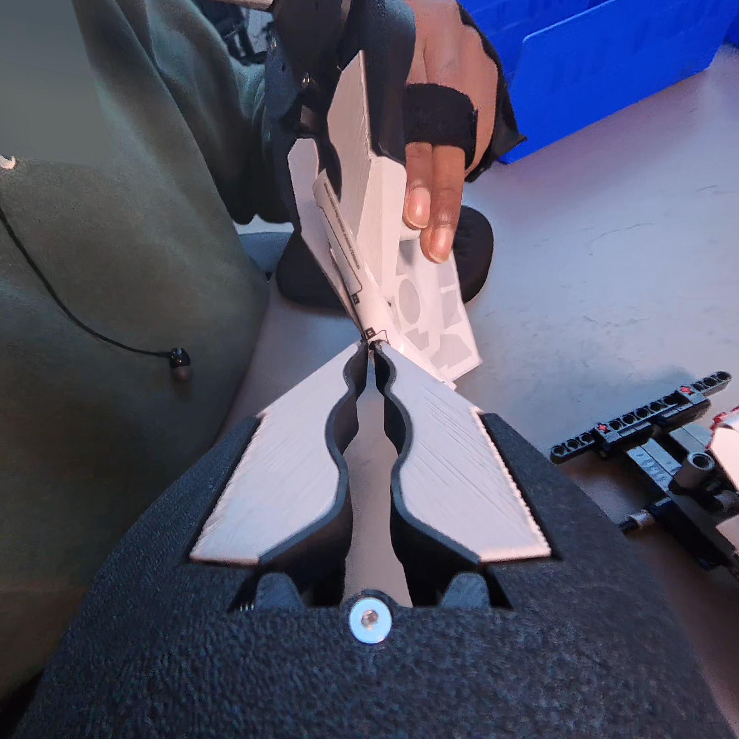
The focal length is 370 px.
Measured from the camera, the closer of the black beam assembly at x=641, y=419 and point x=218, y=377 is the black beam assembly at x=641, y=419.
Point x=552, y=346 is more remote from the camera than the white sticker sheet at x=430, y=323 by 67 mm.
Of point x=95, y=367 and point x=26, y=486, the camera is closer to point x=26, y=486.
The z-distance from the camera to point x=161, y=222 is 244 mm.
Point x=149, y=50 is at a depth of 277 mm.
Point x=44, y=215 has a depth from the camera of 188 mm.
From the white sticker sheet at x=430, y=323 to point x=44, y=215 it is 196 mm.
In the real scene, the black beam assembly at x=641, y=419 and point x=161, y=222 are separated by 303 mm, point to point.
